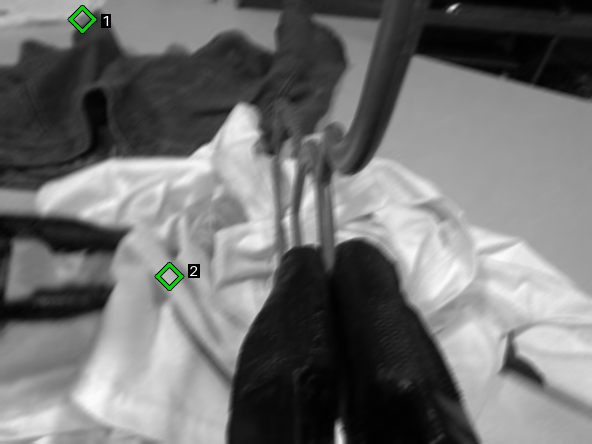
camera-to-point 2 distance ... 20.0 centimeters
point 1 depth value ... 68.3 centimeters
